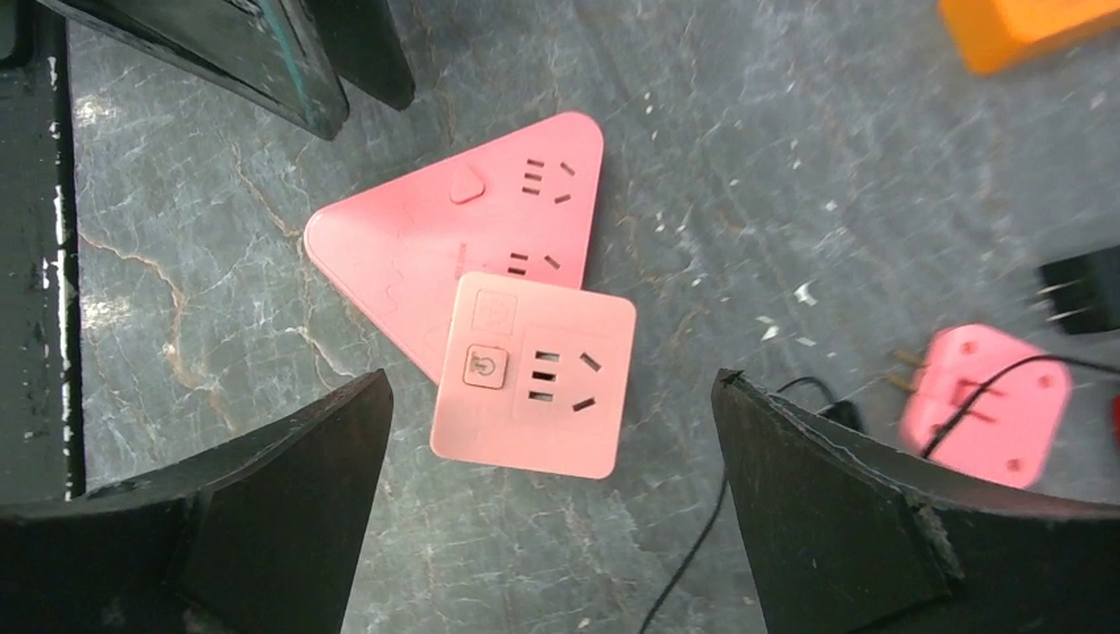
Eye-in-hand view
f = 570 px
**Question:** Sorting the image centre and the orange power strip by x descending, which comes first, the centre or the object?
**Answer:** the object

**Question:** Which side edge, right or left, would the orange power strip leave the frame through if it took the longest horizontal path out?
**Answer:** left

